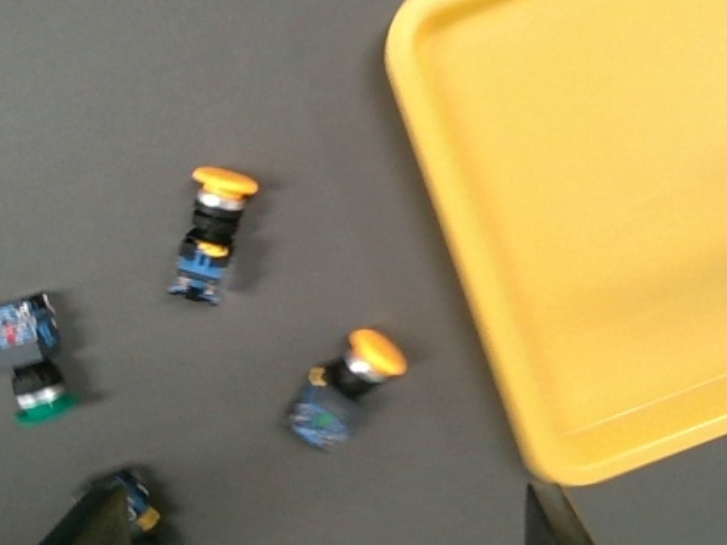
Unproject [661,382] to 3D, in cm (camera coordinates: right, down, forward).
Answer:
(20.7, 7.7, 47.2)

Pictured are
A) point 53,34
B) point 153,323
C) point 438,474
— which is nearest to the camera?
point 53,34

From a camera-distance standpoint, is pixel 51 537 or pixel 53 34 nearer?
pixel 51 537

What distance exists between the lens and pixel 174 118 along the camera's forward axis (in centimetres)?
41.5

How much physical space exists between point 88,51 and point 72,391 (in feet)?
0.725

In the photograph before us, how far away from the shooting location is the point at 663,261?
0.450 metres

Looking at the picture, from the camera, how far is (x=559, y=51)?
0.415m

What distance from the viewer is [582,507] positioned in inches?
19.44

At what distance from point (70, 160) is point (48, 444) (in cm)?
19.6

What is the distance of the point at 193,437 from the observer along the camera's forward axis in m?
0.466

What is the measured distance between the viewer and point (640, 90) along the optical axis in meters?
0.423

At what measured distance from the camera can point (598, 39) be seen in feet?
1.359

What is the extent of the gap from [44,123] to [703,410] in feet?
1.534

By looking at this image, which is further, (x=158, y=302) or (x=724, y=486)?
(x=724, y=486)

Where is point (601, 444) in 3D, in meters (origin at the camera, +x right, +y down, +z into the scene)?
(0.163, 0.118, 0.465)

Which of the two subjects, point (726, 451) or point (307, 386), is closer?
point (307, 386)

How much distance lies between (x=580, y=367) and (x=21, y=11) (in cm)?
42.0

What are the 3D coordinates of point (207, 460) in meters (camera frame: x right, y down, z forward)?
(-0.109, 0.130, 0.471)

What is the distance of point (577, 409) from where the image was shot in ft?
1.551

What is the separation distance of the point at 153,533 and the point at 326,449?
13.9 centimetres

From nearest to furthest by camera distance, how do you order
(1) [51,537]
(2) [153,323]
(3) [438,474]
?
(1) [51,537] < (2) [153,323] < (3) [438,474]

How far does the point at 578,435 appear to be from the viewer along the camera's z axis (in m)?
0.473

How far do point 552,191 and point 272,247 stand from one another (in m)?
0.183
